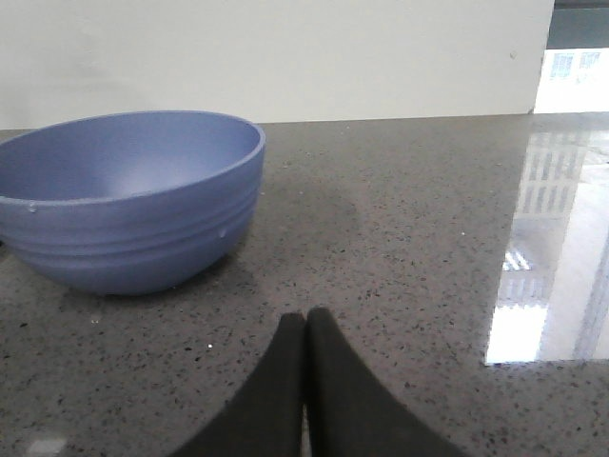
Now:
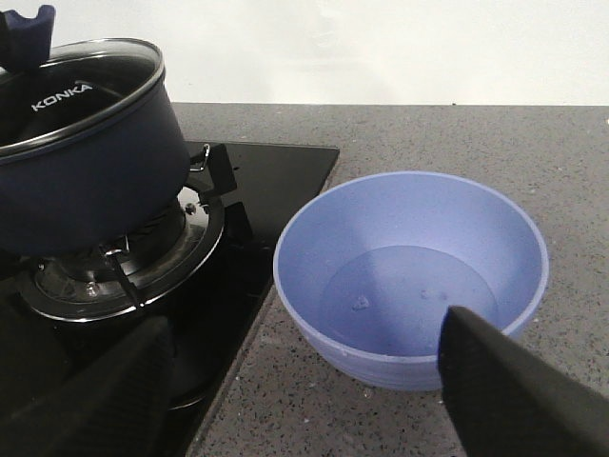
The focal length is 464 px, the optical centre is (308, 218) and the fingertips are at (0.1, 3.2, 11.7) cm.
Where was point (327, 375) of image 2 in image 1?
[46, 314]
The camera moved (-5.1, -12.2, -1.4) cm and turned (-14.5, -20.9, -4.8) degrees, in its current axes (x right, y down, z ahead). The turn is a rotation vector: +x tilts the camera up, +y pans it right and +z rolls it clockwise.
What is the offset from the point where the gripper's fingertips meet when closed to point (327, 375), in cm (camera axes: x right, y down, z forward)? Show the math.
In image 1: (46, 314)
Lens distortion: small
Without the rotation = (46, 314) rotated by (14.5, 20.9, 4.8) degrees = (239, 177)
Parallax in y = 177 − 375 = -198 px
Pixels from centre = 177 − 218 = -41 px
Depth = (focal length × move down − pixels from centre × move ahead) / parallax = (464 × (-12.2) − (-41) × (-1.4)) / (-198) = (-5660.8 − 57.4) / (-198) = -5718.2 / (-198) = 28.9 cm
Right of the camera = (x − centre x) × depth / focal length = (327 − 308) × 28.9 / 464 = 1.2 cm
Down from the camera = (y − centre y) × depth / focal length = (375 − 218) × 28.9 / 464 = 9.8 cm
Offset = (right, down, depth) − fingertips = (1.2, 9.8, 28.9) − (0.1, 3.2, 11.7) = (1.1, 6.6, 17.2) cm
Between the fingers? no
